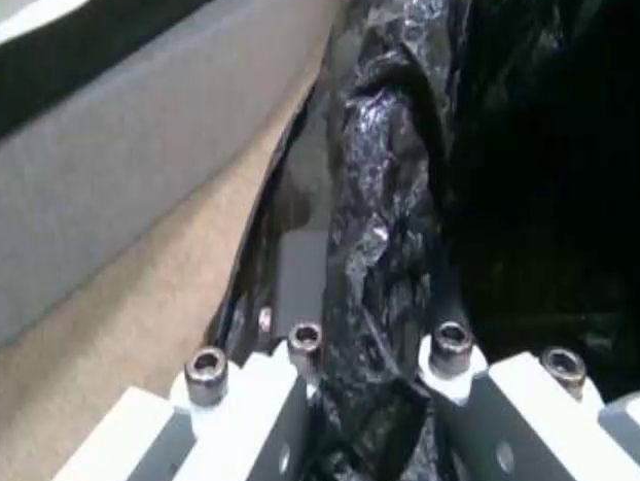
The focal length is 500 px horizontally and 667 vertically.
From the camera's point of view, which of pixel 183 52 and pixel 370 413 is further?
pixel 183 52

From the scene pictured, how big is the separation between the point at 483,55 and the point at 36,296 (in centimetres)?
51.1

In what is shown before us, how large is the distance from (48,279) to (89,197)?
0.248ft

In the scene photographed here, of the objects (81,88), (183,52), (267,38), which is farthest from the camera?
(267,38)

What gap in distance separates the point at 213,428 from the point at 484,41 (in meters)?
0.100

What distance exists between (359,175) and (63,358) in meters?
0.501

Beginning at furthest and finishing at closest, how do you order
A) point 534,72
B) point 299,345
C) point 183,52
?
point 183,52 > point 534,72 > point 299,345

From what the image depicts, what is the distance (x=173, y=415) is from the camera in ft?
0.271

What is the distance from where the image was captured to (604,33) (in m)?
0.165

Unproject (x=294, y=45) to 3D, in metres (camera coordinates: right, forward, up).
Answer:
(-0.044, 0.872, 0.255)

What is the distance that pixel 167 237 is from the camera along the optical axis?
63.6 cm

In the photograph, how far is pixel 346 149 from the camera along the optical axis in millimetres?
105

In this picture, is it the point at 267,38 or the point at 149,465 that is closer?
the point at 149,465

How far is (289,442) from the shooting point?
0.088 metres

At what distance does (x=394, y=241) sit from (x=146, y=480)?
54mm

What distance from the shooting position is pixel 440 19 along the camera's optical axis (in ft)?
0.371

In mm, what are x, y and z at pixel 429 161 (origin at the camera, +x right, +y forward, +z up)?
(24, 110, 13)

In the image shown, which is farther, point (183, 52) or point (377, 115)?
point (183, 52)

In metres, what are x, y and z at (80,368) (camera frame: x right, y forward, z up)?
(-0.243, 0.508, -0.097)

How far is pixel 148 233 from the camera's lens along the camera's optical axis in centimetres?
63.2

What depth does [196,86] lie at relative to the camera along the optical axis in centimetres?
62.4

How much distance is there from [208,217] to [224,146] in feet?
0.317

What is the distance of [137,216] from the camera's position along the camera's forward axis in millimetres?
600
